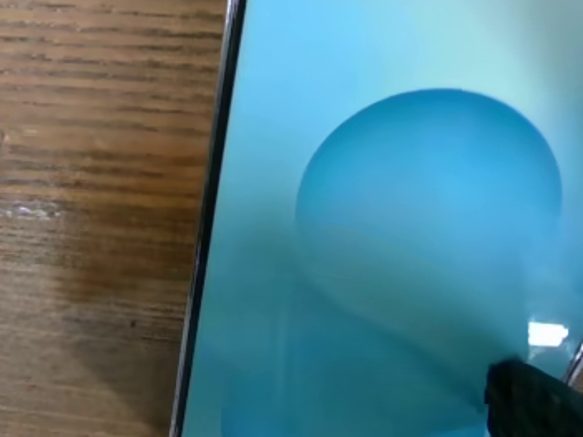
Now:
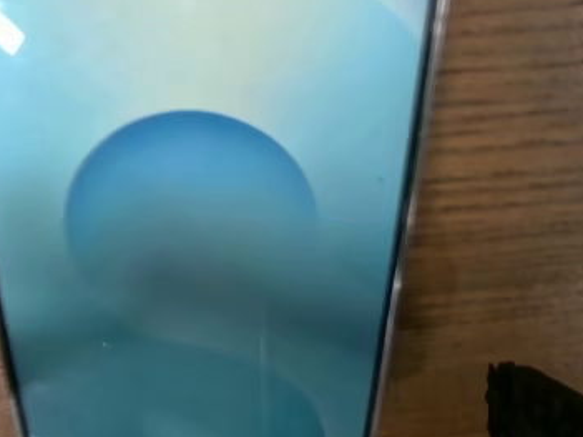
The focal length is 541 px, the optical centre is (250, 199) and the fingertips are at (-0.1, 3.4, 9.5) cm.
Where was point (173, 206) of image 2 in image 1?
[411, 188]
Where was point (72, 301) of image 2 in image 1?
[275, 269]
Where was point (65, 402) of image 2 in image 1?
[235, 366]
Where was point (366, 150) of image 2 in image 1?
out of view
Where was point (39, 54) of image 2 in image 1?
[329, 11]
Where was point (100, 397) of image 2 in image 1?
[271, 369]
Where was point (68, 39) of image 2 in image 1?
out of view
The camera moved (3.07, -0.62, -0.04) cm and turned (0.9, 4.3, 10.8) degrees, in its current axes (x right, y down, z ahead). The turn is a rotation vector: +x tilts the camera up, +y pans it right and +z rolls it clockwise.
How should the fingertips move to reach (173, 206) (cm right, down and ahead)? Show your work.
In image 1: (411, 188)
Lens distortion: small
Corrected for the turn = (411, 188) rotated by (-0.9, -4.3, -10.8) degrees = (364, 171)
Shift in x = 364 − 173 = 191 px
Pixels from centre = 364 − 250 = 114 px
Depth = (focal length × move right − pixels from centre × move ahead) ÷ shift = (541 × 3.07 − 114 × (-0.04)) ÷ 191 = (1660.87 − (-4.56)) ÷ 191 = 1665.43 ÷ 191 = 8.7 cm
Right of the camera = (x − centre x) × depth ÷ focal length = (173 − 250) × 8.7 ÷ 541 = -1.2 cm
Down from the camera = (y − centre y) × depth ÷ focal length = (206 − 199) × 8.7 ÷ 541 = 0.1 cm
Offset = (right, down, depth) − fingertips = (-1.2, 0.1, 8.7) − (-0.1, 3.4, 9.5) = (-1.1, -3.3, -0.8) cm
If I closed now, would that point be between the fingertips? no
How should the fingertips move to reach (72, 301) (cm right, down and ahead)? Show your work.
In image 1: (275, 269)
Lens distortion: small
Corrected for the turn = (275, 269) rotated by (-0.9, -4.3, -10.8) degrees = (248, 275)
Shift in x = 248 − 72 = 176 px
Pixels from centre = 248 − 250 = -2 px
Depth = (focal length × move right − pixels from centre × move ahead) ÷ shift = (541 × 3.07 − (-2) × (-0.04)) ÷ 176 = (1660.87 − 0.08) ÷ 176 = 1660.79 ÷ 176 = 9.4 cm
Right of the camera = (x − centre x) × depth ÷ focal length = (72 − 250) × 9.4 ÷ 541 = -3.1 cm
Down from the camera = (y − centre y) × depth ÷ focal length = (301 − 199) × 9.4 ÷ 541 = 1.8 cm
Offset = (right, down, depth) − fingertips = (-3.1, 1.8, 9.4) − (-0.1, 3.4, 9.5) = (-3.0, -1.6, -0.1) cm
If I closed now, would that point be between the fingertips? maybe
